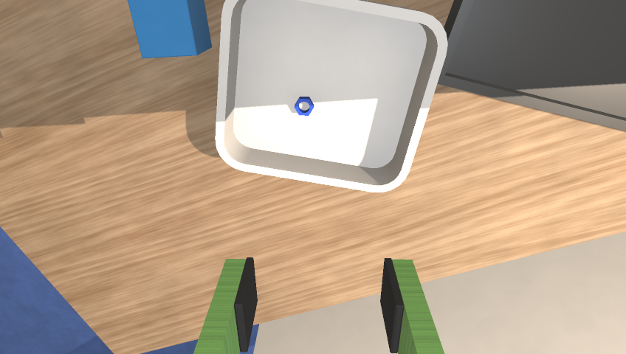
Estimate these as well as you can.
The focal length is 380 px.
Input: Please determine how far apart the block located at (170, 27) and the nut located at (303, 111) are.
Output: Just about 106mm.
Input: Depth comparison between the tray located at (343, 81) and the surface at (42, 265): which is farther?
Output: The surface at (42, 265) is deeper.
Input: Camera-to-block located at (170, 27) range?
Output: Looks like 237mm.
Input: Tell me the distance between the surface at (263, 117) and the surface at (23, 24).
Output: Estimated: 184mm.
